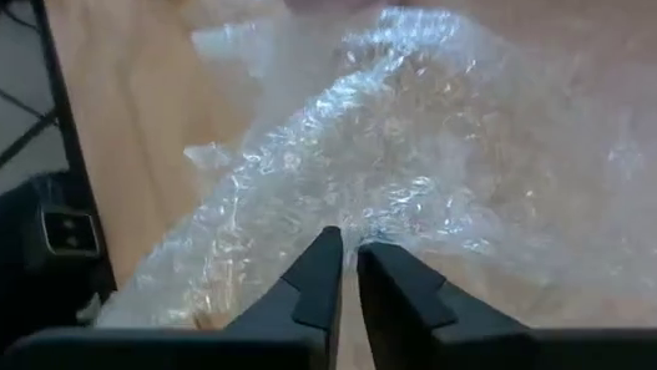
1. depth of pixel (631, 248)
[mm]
196 mm
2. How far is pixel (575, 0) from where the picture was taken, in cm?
24.4 cm
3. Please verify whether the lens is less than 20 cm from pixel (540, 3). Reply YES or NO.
NO
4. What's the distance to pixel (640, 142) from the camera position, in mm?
208 mm
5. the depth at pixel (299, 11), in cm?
33.5 cm
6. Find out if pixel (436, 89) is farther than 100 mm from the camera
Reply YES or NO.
YES
